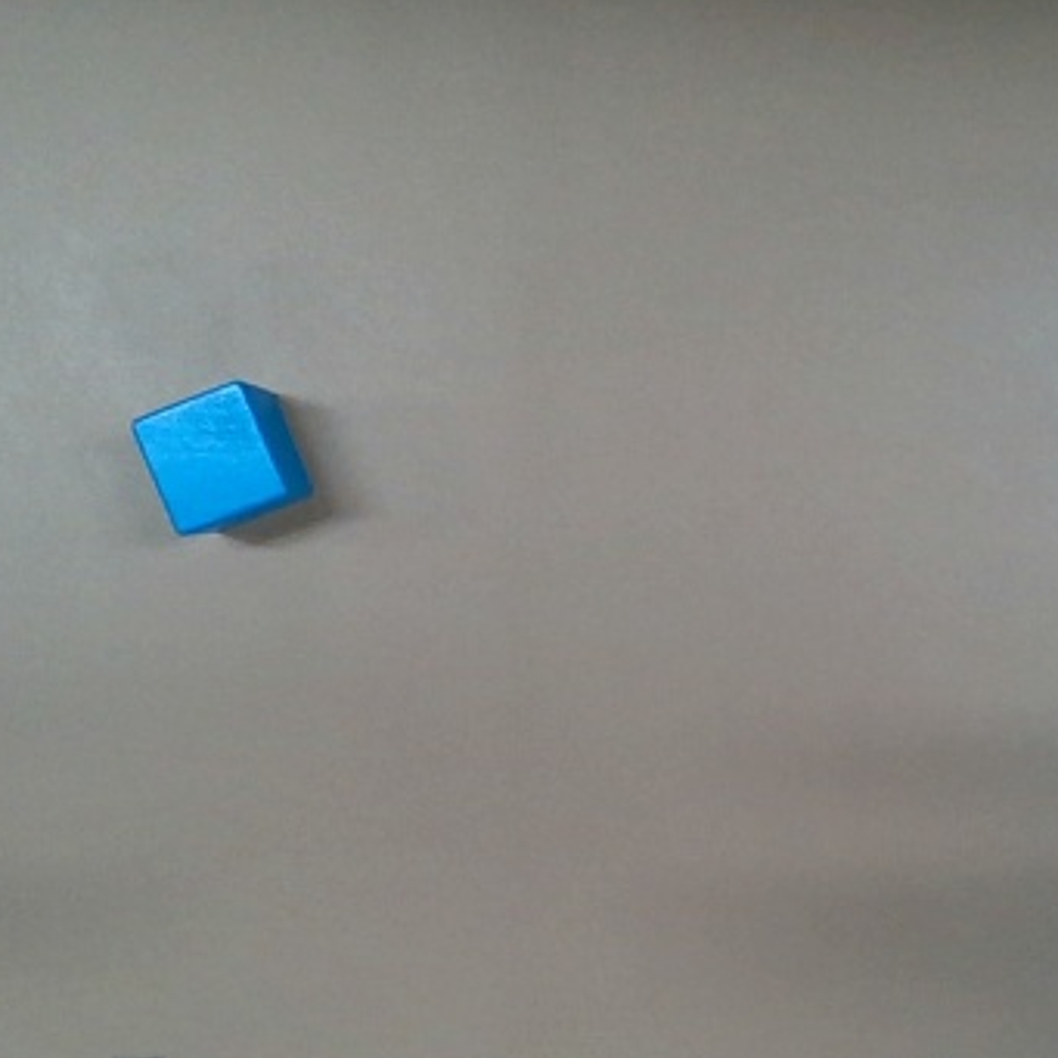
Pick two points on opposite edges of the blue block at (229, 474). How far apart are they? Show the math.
Real size ≈ 5.2 cm
Endpoints: (197, 394), (247, 518)
Size in pixels = √((247 − 197)² + (518 − 394)²) = 134 px
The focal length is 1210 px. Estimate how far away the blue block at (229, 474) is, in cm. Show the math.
Distance from the camera = focal length × real size / size in pixels = 1210 × 5.2 / 134 = 47.0 cm
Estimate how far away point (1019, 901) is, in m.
0.567
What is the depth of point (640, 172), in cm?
51.4
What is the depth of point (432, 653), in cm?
54.2
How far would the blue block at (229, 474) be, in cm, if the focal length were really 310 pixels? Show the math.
Distance from the camera = focal length × real size / size in pixels = 310 × 5.2 / 134 = 12.0 cm
